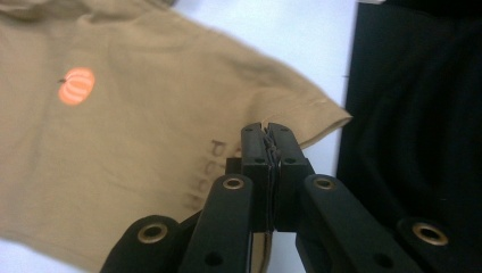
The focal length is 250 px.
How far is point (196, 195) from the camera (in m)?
0.14
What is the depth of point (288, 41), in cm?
20.9
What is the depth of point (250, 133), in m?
0.11
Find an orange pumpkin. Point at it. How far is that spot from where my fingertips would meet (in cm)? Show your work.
Where the fingertips would meet: pixel (263, 150), depth ≈ 11.2 cm
Orange pumpkin: pixel (75, 85), depth ≈ 18.1 cm
Forward = object depth − fingertip depth = 18.1 − 11.2 = 6.9 cm
Right of the fingertips ≈ -13.2 cm
Down from the fingertips ≈ -4.4 cm
Distance = √(forward² + right² + down²) = √(6.9² + (-13.2)² + (-4.4)²) = 15.5 cm
